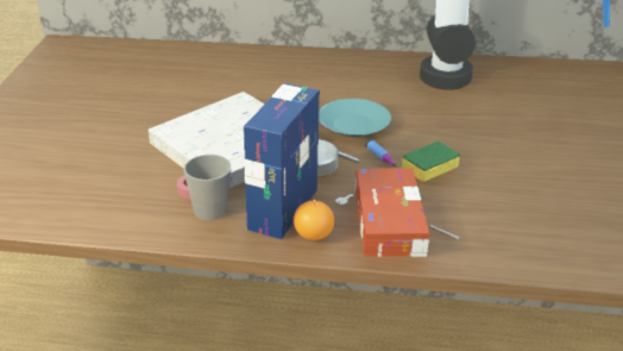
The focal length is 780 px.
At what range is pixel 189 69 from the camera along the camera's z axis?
1.783 m

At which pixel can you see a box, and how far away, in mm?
(390, 213), 1258 mm

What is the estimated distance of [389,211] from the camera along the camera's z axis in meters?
1.263

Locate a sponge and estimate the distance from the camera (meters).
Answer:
(430, 161), 1.421 meters

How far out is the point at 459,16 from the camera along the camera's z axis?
64.55 inches

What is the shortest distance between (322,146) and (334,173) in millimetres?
54

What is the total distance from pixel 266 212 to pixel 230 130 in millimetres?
297

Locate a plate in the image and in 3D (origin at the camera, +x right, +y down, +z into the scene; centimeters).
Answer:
[354,117], at (8.8, -11.9, 160.0)

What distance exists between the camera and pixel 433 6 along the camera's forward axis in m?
1.806

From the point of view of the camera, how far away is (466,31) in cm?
164.4

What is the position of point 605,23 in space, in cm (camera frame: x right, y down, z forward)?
(61.5, -31.9, 167.7)

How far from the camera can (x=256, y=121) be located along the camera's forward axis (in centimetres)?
118.7

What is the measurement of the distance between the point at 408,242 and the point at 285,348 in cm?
98.7

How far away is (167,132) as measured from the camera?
1.485 metres

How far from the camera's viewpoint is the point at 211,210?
1.294 metres

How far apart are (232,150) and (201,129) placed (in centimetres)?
10.2

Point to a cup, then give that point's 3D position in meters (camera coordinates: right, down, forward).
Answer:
(208,192), at (-0.169, 0.027, 1.267)

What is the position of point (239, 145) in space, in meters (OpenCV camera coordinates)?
(-0.135, -0.056, 1.449)
